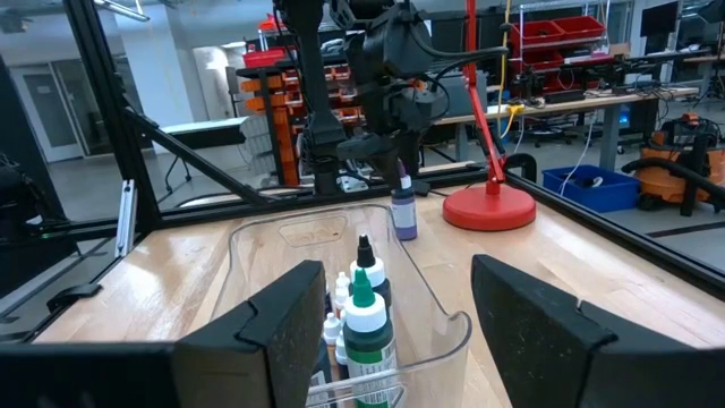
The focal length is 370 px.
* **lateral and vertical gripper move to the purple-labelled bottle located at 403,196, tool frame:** right: 5 cm, down: 12 cm
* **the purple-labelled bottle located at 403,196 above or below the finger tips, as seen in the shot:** above
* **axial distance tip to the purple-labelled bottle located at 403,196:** 41 cm
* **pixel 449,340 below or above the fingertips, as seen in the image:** below
